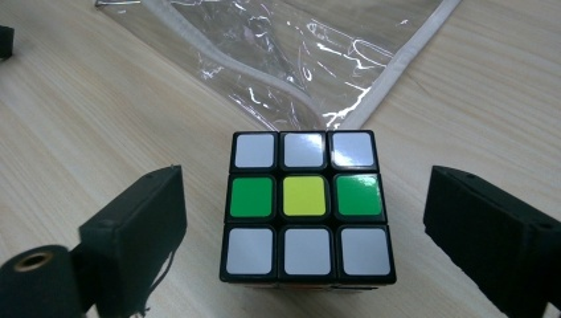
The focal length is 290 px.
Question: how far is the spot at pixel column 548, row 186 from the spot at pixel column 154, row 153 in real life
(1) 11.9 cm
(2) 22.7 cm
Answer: 2

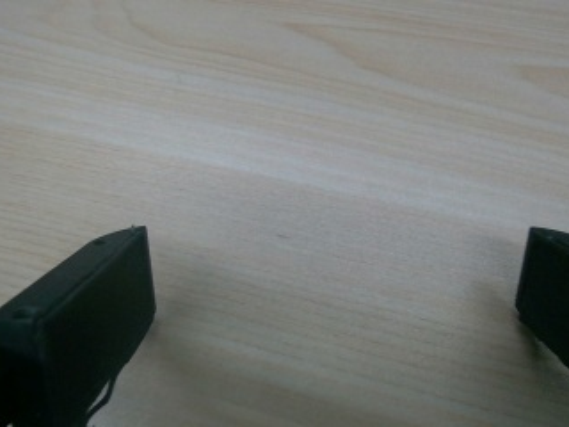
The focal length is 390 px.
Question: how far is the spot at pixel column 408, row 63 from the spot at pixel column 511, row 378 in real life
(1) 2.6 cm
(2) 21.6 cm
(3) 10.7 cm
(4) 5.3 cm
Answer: 3

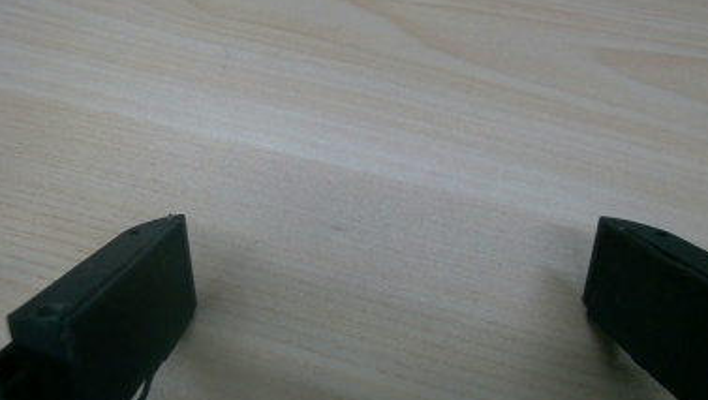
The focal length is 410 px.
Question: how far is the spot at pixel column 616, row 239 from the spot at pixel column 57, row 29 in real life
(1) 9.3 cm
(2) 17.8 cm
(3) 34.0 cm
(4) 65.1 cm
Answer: 2

